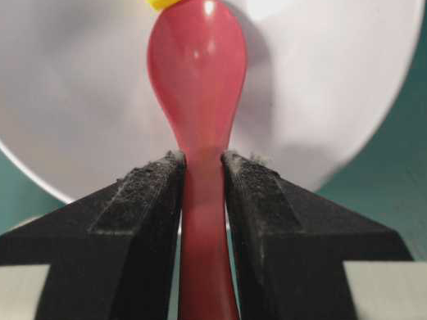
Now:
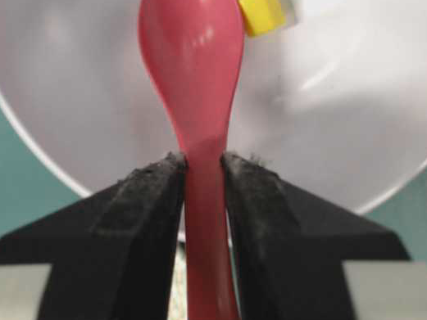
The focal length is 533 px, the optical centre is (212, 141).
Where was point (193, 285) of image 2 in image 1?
moved
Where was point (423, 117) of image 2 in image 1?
[339, 130]
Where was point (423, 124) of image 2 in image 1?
[338, 135]
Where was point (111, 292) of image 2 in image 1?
on the gripper
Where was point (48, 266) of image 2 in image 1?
on the gripper
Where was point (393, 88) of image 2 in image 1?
[317, 110]
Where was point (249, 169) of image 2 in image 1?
on the gripper
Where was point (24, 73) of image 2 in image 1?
out of view
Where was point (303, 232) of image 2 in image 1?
on the gripper
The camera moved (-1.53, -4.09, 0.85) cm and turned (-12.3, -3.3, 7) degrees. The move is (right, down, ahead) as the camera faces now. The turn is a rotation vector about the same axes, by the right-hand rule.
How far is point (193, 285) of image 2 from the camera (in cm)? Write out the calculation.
Same point in image 1: it moved, so can't triangulate
Estimated depth ≈ 12.8 cm
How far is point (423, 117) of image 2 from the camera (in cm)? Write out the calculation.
Same point in image 1: (339, 130)
Lens distortion: small
Corrected for the turn = (339, 130) rotated by (12.3, 3.3, -7) degrees = (367, -6)
Shift in y = -6 - 117 = -123 px
Pixels from centre = -6 - 141 = -147 px
Depth = (focal length · move down - pixels from centre · move ahead) / shift = (533 · (-4.09) - (-147) · 0.85) / (-123) = (-2179.97 - (-124.95)) / (-123) = -2055.02 / (-123) = 16.7 cm
